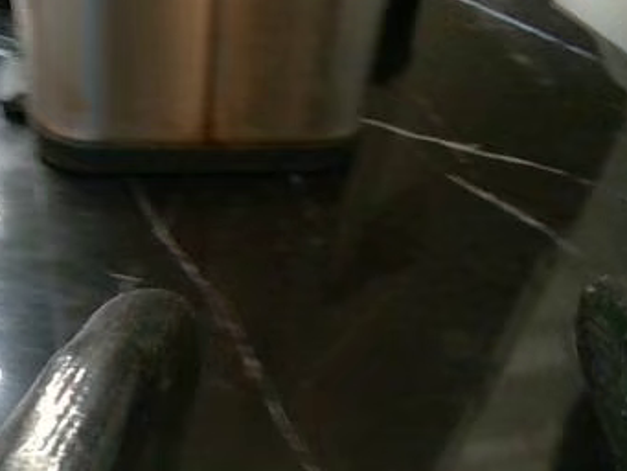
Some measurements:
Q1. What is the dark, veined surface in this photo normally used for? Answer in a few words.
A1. Putting things on or working on

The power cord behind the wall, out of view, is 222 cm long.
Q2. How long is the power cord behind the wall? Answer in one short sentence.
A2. The power cord is 222 cm long.

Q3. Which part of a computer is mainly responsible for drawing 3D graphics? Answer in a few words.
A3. The graphics card (GPU)

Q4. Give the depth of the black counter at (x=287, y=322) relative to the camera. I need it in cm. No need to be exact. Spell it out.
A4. Nineteen centimetres.

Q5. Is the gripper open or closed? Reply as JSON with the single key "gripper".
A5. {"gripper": "open"}

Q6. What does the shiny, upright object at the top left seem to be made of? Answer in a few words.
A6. Brushed metal, like stainless steel

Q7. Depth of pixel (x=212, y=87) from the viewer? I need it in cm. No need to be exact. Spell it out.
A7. Twenty-one centimetres.

